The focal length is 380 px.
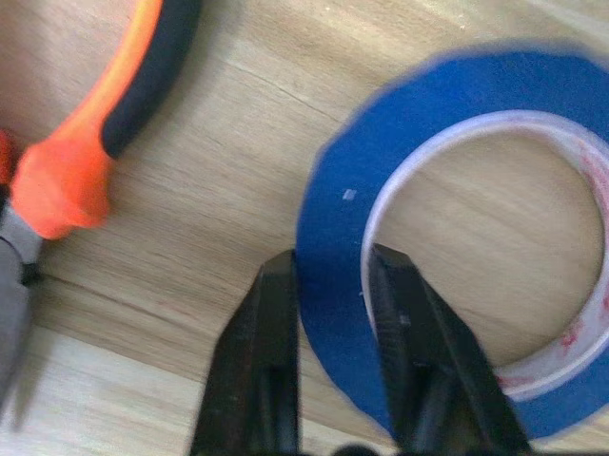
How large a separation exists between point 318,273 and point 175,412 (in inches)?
2.89

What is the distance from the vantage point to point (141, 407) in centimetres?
12.2

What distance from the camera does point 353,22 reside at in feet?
0.34

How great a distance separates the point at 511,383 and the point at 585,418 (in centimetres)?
2.5

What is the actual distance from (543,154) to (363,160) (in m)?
0.06

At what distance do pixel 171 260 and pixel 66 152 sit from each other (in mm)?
40

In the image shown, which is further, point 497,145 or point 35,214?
point 497,145

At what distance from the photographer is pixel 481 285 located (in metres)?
0.12

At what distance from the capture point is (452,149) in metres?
0.11

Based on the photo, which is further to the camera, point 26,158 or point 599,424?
point 599,424

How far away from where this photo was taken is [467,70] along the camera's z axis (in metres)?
0.09

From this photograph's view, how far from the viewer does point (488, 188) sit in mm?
115

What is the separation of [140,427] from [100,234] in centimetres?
6.7

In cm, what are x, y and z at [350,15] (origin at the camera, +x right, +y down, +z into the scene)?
(1.4, -5.9, 10.3)

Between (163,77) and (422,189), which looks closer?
(163,77)

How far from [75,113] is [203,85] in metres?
0.03

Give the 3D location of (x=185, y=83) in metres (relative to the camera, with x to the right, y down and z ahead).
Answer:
(-0.032, -0.040, 0.102)

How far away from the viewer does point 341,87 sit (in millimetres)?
107

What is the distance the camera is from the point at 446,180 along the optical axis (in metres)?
0.11

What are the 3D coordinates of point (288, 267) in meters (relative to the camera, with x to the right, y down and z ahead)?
(-0.003, 0.009, 0.087)

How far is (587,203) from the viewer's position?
0.391ft
